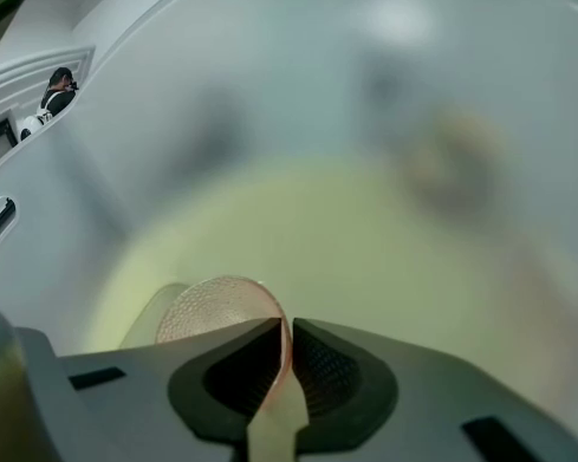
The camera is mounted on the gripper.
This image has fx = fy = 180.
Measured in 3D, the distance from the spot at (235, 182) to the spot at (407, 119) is 72.1 cm.
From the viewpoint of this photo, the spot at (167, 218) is 50.9 cm away.
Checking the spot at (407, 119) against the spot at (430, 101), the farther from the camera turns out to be the spot at (407, 119).
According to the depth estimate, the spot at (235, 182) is 55.4 cm from the camera.
